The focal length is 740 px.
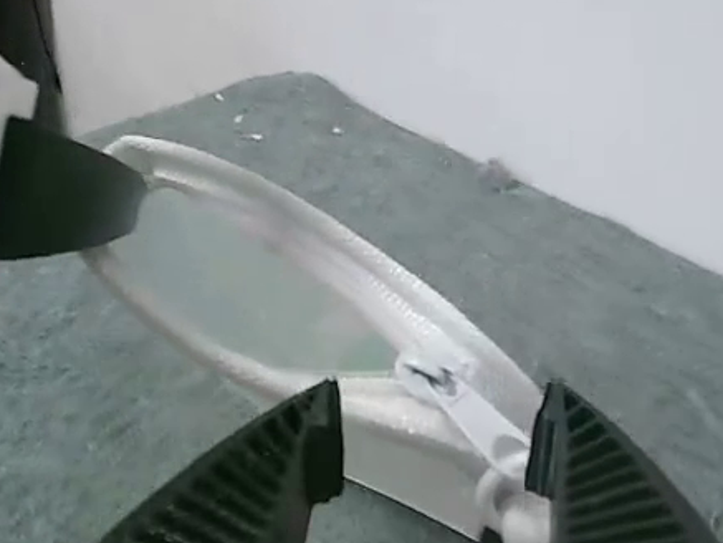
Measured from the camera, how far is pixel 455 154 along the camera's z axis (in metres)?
0.575

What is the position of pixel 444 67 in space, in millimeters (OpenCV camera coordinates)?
(64, -159, 575)

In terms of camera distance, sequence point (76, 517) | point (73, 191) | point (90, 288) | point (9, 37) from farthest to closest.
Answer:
1. point (9, 37)
2. point (90, 288)
3. point (76, 517)
4. point (73, 191)

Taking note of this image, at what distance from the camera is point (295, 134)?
58.9 cm

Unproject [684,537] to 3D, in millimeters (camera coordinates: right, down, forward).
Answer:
(38, 31, 87)

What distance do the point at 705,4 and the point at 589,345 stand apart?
205 millimetres

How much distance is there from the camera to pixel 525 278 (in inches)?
17.63

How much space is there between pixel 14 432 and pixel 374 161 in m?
0.308

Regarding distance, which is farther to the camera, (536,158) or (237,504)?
(536,158)

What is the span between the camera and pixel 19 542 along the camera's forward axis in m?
0.314

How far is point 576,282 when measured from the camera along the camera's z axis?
446 mm

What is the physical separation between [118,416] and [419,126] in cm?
34.9

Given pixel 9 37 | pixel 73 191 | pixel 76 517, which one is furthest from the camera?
pixel 9 37

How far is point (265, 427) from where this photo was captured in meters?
0.112

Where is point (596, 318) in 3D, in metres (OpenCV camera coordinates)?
(0.134, 0.027, 0.419)

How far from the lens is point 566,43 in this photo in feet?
1.601

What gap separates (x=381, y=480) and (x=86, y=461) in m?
0.133

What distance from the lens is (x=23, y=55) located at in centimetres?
115.3

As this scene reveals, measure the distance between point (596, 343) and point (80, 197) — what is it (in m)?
0.319

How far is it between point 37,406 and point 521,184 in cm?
34.5

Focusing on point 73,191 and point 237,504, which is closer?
point 237,504

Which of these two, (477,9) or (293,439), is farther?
(477,9)

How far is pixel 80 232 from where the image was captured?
149 mm
